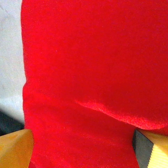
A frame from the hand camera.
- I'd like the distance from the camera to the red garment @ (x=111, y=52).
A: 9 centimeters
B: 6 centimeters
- A
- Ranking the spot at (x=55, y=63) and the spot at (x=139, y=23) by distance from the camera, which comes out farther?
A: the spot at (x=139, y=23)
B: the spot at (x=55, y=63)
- B
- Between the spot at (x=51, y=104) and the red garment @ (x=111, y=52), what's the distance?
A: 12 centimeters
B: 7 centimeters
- B
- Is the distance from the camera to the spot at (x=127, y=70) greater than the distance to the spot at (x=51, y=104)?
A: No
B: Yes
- A
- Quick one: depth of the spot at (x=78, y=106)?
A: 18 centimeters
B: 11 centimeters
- B
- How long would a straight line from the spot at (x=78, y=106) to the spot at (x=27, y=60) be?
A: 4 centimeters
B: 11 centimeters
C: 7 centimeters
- C
